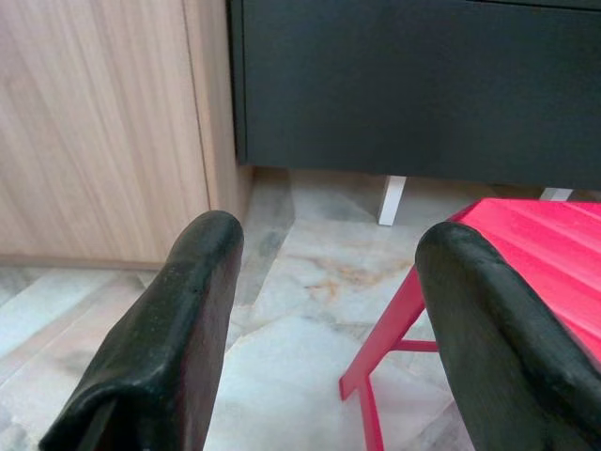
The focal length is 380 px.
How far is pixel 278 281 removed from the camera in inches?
33.54

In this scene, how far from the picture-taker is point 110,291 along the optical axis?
794 millimetres

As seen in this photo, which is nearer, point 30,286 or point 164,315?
point 164,315

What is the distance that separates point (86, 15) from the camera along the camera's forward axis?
0.45 m

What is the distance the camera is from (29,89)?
1.676ft

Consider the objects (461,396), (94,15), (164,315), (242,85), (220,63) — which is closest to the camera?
(164,315)

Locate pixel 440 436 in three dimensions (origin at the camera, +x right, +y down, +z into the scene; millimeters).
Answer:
(226, 354, 628)

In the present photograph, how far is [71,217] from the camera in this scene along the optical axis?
667mm

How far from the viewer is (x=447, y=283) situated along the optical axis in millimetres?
88

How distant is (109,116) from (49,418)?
48.4 centimetres

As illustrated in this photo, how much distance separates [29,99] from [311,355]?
60.7 cm

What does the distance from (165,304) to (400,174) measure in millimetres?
780

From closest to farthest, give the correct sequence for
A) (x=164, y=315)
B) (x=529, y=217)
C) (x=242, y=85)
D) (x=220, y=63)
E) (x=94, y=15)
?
(x=164, y=315), (x=529, y=217), (x=94, y=15), (x=220, y=63), (x=242, y=85)

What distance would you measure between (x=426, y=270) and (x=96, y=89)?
1.795ft

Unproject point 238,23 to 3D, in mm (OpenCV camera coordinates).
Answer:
(-105, -317, 608)

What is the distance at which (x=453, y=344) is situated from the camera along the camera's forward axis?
0.09m

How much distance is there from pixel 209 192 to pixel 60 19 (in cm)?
29.1

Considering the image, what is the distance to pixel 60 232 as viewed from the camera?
69.0cm

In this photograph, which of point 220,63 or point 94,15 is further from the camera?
point 220,63

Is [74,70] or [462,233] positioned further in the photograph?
[74,70]

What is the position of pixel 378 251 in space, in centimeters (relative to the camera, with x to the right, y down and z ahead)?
(18.5, 7.0, 94.8)

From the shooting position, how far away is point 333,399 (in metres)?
0.66

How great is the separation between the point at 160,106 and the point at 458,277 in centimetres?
52.7
